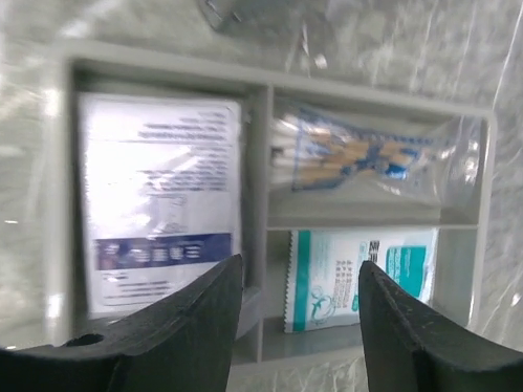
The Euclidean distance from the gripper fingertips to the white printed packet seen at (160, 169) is 77 mm.
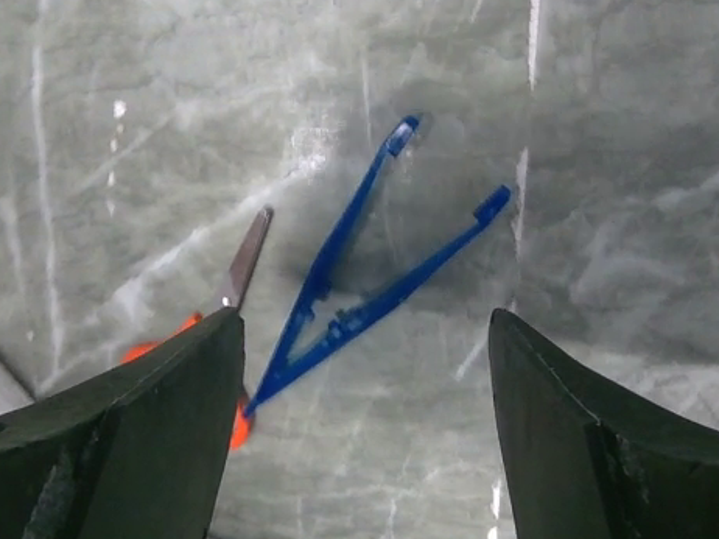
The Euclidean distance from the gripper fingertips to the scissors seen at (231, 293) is 46 mm.
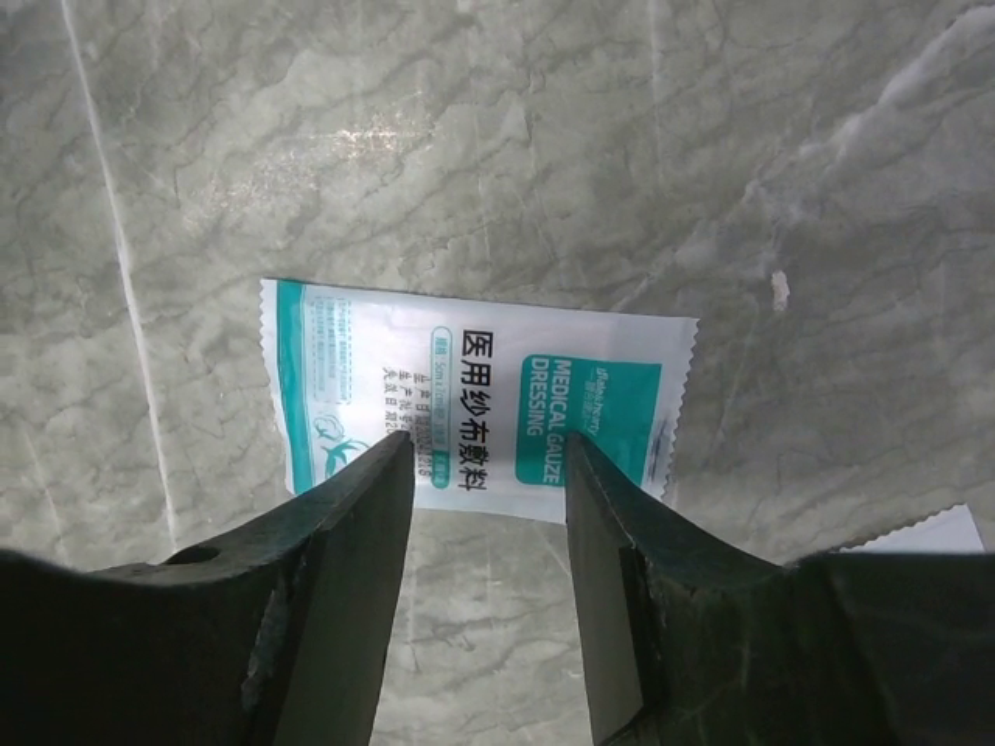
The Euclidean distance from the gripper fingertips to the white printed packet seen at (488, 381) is 16 mm.
